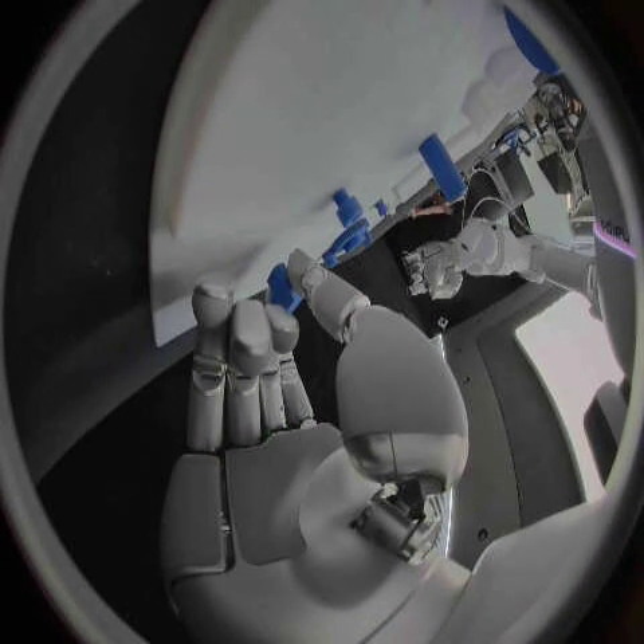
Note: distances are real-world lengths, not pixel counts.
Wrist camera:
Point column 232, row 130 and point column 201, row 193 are 1.5 cm apart.
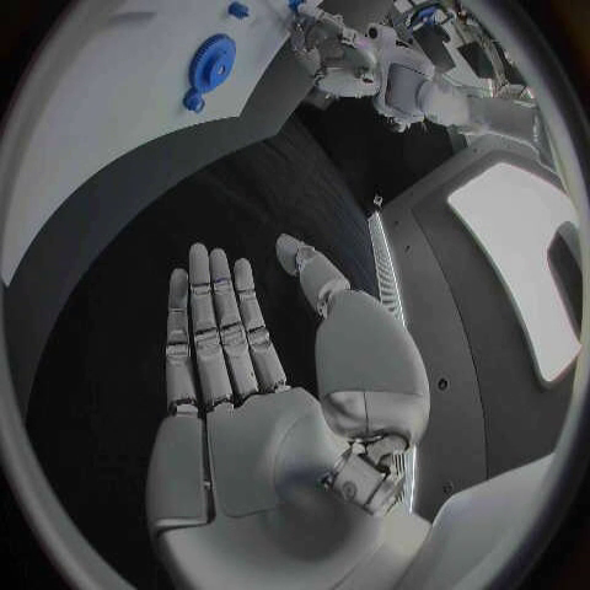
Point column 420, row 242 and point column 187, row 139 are 225.2 cm apart.
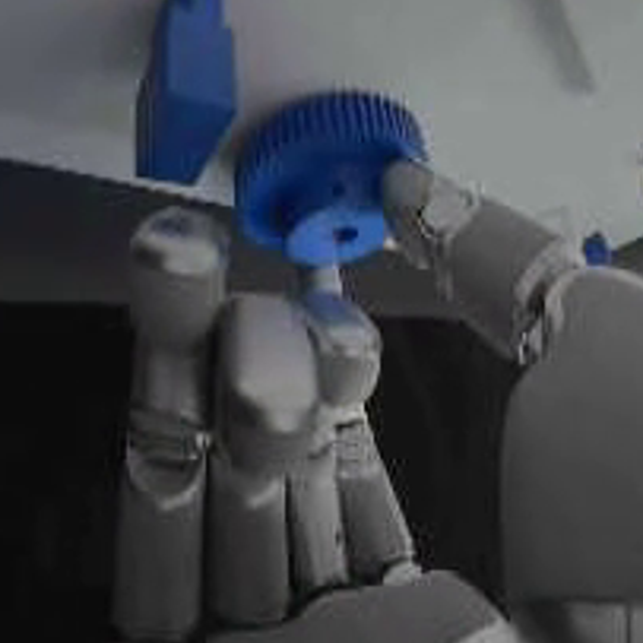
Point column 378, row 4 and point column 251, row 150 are 5.1 cm apart.
